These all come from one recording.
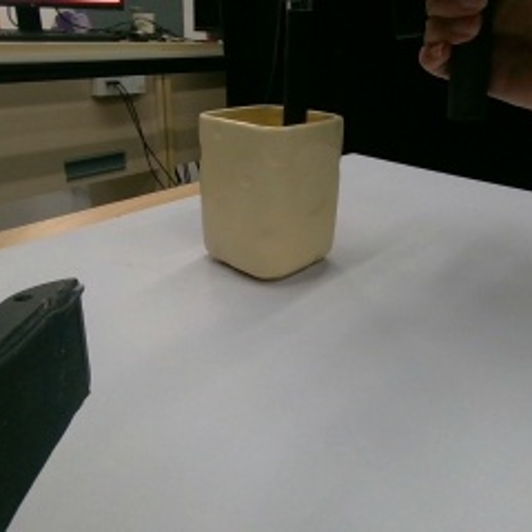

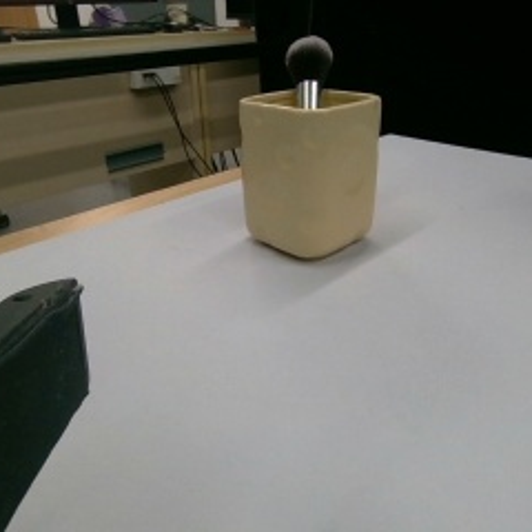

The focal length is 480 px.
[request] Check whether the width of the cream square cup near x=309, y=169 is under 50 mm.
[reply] no
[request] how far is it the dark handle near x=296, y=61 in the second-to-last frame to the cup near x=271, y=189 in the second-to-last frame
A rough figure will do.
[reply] Approximately 88 mm.
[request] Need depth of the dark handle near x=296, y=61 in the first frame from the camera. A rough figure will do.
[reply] It's about 317 mm away.
